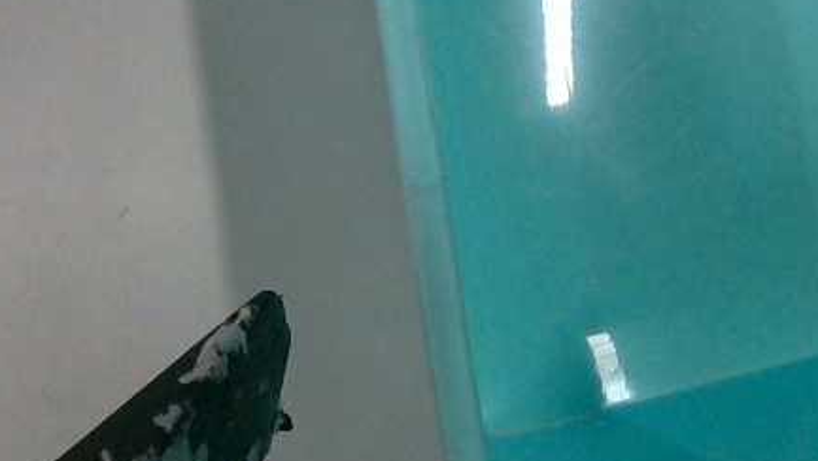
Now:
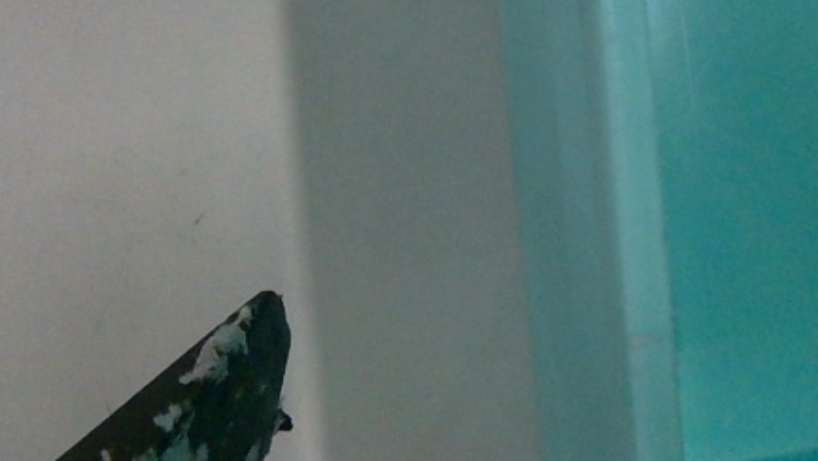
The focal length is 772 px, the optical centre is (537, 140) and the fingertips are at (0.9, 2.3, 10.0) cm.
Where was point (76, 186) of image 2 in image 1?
[3, 189]
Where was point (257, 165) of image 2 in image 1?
[174, 166]
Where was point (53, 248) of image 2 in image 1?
out of view
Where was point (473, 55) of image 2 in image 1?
[365, 53]
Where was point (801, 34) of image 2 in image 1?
[666, 17]
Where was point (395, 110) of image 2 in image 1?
[299, 108]
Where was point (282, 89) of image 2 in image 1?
[193, 95]
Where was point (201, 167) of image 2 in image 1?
[121, 167]
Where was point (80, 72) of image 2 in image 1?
[1, 87]
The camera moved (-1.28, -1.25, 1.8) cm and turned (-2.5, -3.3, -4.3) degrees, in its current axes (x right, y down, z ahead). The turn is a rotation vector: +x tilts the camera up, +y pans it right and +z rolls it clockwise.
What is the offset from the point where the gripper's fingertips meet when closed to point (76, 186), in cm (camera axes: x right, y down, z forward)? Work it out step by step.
In image 1: (3, 189)
Lens distortion: small
Without the rotation = (3, 189) rotated by (2.5, 3.3, 4.3) degrees = (66, 117)
Disparity in y = 117 - 186 = -69 px
Pixels from centre = 117 - 140 = -23 px
Depth = (focal length * move down - pixels from centre * move ahead) / disparity = (772 * (-1.25) - (-23) * 1.8) / (-69) = (-965 - (-41.4)) / (-69) = -923.6 / (-69) = 13.4 cm
Right of the camera = (x - centre x) * depth / focal length = (76 - 537) * 13.4 / 772 = -8.0 cm
Down from the camera = (y - centre y) * depth / focal length = (186 - 140) * 13.4 / 772 = 0.8 cm
Offset = (right, down, depth) - fingertips = (-8.0, 0.8, 13.4) - (0.9, 2.3, 10.0) = (-8.9, -1.5, 3.4) cm
Would closing now pinch that exact spot? no
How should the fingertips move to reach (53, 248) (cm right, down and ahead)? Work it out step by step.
In image 1: out of view, so can't triangulate
Depth by eye ~ 13.8 cm
Right of the camera = (x - centre x) * depth / focal length = (53 - 537) * 13.8 / 772 = -8.7 cm
Down from the camera = (y - centre y) * depth / focal length = (248 - 140) * 13.8 / 772 = 1.9 cm
Offset = (right, down, depth) - fingertips = (-8.7, 1.9, 13.8) - (0.9, 2.3, 10.0) = (-9.6, -0.4, 3.8) cm
Would closing now pinch that exact spot? no
